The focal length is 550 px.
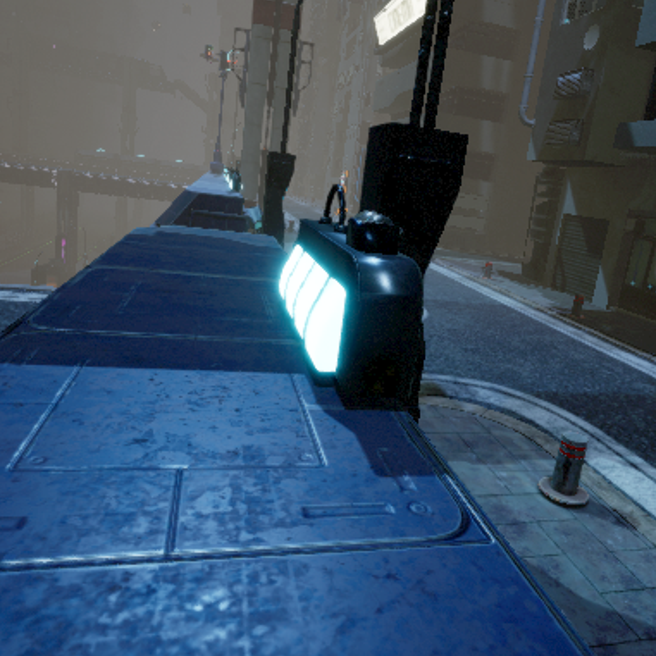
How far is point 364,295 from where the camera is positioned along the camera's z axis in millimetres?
1451

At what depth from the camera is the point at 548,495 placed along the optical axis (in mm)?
5027

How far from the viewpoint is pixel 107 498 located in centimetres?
105

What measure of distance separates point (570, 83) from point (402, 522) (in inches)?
641

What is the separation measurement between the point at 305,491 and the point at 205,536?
228 mm

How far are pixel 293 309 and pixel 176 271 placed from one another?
4.23 ft

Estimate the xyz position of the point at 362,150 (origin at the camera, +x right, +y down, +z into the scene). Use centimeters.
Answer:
(296, -1470, 4456)

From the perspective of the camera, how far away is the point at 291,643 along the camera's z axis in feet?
2.54

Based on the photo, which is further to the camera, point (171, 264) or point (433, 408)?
point (433, 408)

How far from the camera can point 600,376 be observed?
900cm

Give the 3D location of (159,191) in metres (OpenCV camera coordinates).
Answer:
(-17.32, -14.33, 58.30)

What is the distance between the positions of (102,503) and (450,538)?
2.07 ft

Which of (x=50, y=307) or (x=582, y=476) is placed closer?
(x=50, y=307)

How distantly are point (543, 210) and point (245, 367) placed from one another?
18758mm

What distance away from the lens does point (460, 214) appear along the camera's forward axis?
28015 mm

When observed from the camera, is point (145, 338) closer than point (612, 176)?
Yes

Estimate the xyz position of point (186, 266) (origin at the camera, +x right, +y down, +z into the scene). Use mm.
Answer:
(-827, -379, 3348)

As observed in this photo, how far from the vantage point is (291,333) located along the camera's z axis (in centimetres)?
222

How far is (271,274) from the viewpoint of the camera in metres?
3.41

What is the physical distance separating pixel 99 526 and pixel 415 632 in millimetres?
546

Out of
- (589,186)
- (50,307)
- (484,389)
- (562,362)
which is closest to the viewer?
(50,307)

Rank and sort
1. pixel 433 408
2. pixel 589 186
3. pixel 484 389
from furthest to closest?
1. pixel 589 186
2. pixel 484 389
3. pixel 433 408

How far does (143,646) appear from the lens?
2.48ft
